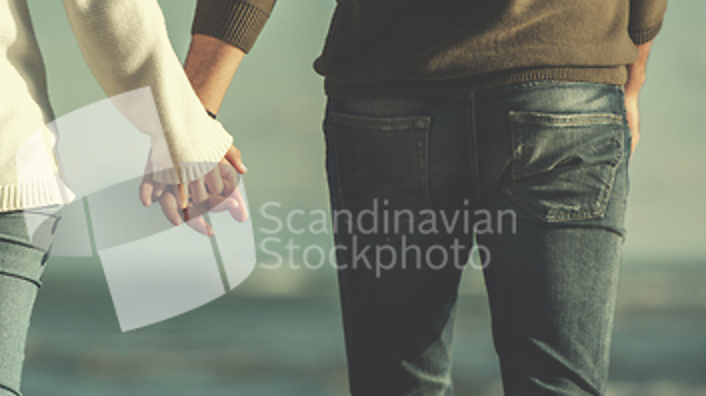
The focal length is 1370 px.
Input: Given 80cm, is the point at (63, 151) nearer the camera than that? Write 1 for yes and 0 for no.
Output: 0
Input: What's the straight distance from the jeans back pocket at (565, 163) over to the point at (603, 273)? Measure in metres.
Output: 0.156m.
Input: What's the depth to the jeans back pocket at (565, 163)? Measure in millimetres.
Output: 1836mm.
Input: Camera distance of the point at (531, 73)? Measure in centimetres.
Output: 183.0cm.
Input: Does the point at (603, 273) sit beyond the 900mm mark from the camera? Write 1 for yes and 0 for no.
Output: 1
